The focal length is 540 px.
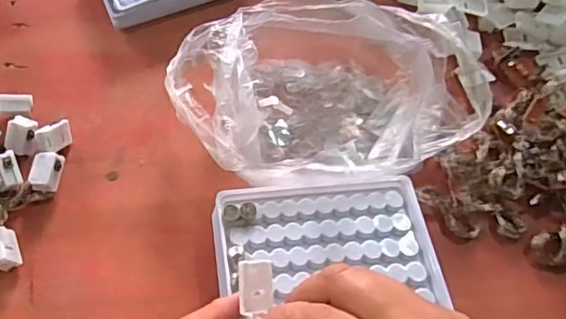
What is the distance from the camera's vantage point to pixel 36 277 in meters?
0.36

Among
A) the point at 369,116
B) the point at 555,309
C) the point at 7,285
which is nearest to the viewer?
the point at 7,285

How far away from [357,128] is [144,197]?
17.1 centimetres

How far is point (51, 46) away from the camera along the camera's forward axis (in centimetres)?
44.6

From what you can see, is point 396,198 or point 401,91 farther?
point 401,91

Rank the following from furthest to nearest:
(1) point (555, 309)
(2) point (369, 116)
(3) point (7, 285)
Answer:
(2) point (369, 116) > (1) point (555, 309) > (3) point (7, 285)

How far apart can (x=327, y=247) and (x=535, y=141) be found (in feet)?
0.58

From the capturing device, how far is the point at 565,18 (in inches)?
19.06

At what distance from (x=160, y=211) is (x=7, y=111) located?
0.479ft

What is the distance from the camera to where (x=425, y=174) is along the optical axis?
0.43 meters

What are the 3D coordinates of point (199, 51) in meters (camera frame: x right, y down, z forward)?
(-0.063, -0.080, 0.394)

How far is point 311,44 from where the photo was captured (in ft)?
1.54

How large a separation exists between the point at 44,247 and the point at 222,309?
0.16m

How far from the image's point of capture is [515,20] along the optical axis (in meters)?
0.49

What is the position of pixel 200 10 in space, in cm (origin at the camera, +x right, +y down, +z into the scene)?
(-7.6, -13.7, 48.3)

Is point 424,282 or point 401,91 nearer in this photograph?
point 424,282

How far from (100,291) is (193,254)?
6.7cm

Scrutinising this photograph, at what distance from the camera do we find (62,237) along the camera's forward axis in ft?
1.22

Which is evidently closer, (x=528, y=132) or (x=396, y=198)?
(x=396, y=198)

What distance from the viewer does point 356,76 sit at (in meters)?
0.47

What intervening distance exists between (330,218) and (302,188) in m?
0.03

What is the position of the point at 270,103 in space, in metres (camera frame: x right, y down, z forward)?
(-0.012, -0.046, 0.440)

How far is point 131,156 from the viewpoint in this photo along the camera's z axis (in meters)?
0.41
